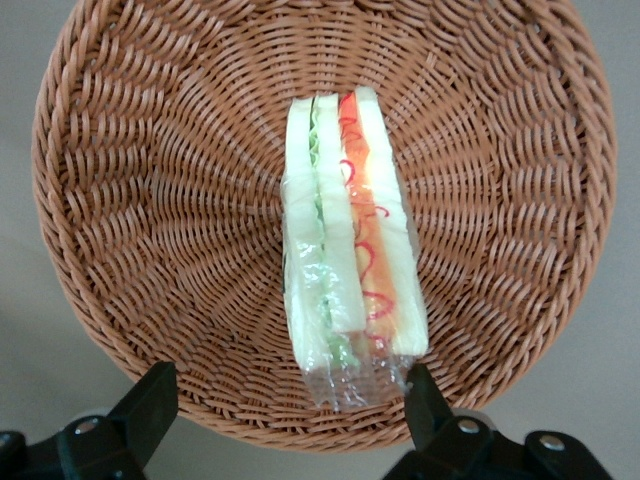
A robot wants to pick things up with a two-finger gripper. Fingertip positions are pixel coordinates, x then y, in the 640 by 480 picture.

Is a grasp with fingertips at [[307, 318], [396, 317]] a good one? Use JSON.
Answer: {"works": false, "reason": "too_narrow"}

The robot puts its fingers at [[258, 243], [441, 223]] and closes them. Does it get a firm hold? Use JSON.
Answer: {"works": true}

